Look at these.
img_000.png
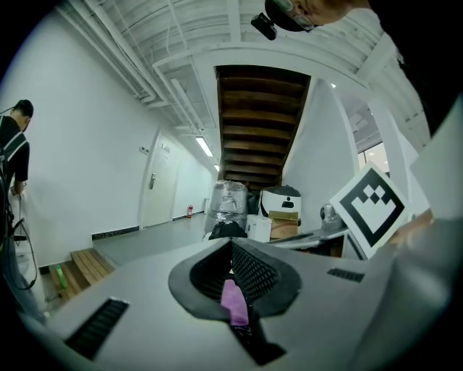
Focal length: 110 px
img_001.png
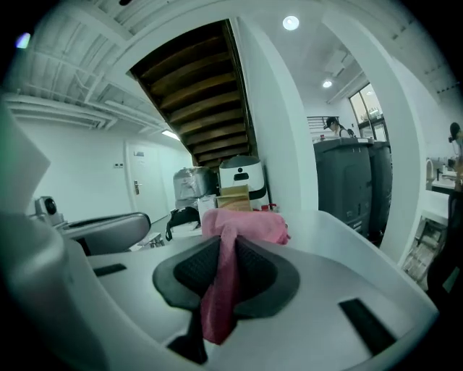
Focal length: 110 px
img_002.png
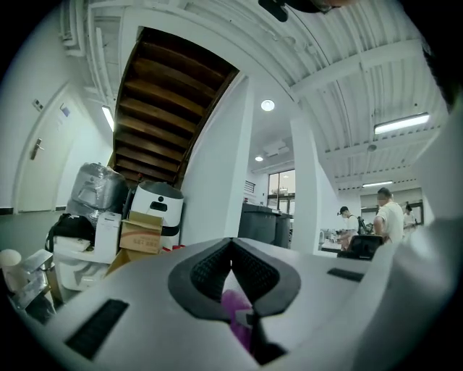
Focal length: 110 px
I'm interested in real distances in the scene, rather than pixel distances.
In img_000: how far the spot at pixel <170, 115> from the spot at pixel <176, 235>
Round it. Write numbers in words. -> two hundred fifty-five centimetres
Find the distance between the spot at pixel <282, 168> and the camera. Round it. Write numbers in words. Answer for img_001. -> seventy-two centimetres
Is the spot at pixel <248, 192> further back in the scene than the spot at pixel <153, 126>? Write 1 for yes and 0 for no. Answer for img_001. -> 0
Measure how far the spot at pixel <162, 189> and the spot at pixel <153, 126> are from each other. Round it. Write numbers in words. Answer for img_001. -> one hundred sixty-eight centimetres
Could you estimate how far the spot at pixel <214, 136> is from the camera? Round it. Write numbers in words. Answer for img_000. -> two hundred eighty-nine centimetres
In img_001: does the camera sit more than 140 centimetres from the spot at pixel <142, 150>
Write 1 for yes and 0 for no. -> 1
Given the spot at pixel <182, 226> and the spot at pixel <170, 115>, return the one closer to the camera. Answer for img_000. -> the spot at pixel <170, 115>
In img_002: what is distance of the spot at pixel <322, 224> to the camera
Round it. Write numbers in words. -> three hundred seventy-four centimetres
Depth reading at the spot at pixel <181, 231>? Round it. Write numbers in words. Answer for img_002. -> one hundred twenty-nine centimetres
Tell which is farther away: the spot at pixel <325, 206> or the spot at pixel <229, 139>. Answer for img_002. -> the spot at pixel <325, 206>
